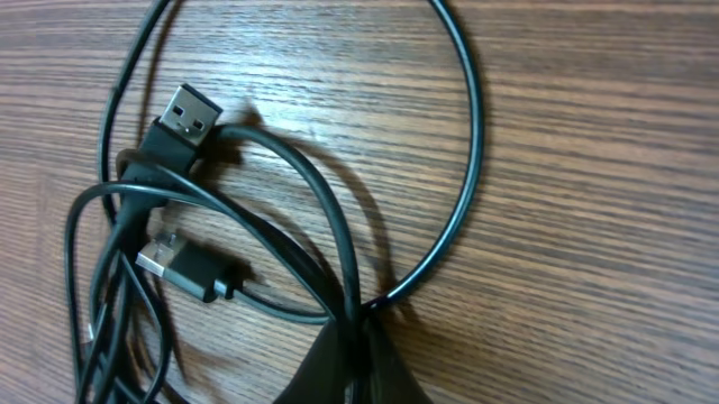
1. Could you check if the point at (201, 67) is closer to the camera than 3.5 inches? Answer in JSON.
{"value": false}
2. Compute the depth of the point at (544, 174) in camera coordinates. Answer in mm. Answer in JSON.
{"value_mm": 83}
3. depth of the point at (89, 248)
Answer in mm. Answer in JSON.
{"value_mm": 136}
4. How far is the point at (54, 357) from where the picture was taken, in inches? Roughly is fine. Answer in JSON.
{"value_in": 6}
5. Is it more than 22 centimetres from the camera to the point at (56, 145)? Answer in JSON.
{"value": false}
